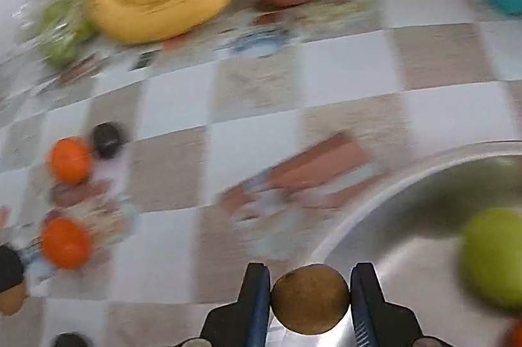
Making a two-panel strip of the brown round fruit at x=308, y=295 and the green fruit at x=507, y=264 arranged as they are in the photo, which panel goes on the left, the green fruit at x=507, y=264 or the brown round fruit at x=308, y=295? Return JSON.
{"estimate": "the brown round fruit"}
Splitting the image down the middle and listing items per half, on which half's list, left or right, does the green fruit at x=507, y=264 not appear? Return JSON.
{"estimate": "left"}
